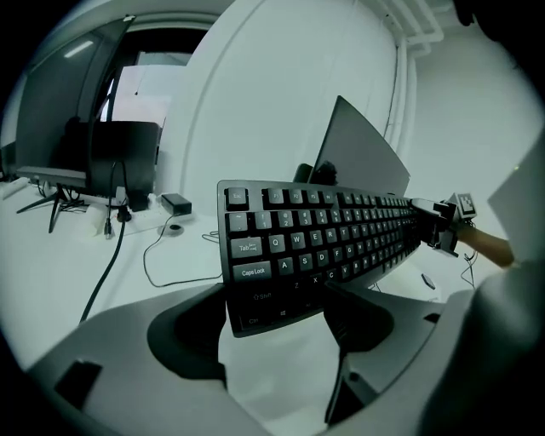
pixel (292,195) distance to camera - 112 mm
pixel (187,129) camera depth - 324 mm
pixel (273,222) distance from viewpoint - 105 mm
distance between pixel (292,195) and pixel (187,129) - 459 mm
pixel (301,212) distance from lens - 110 mm
